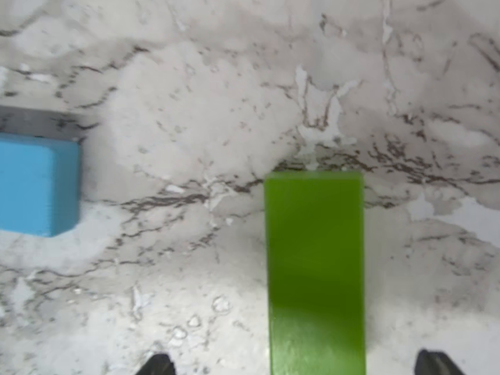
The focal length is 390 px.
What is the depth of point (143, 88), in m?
0.134
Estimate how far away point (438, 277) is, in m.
0.127
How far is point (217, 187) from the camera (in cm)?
13.4
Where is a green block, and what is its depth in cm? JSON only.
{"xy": [312, 201], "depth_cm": 11.5}
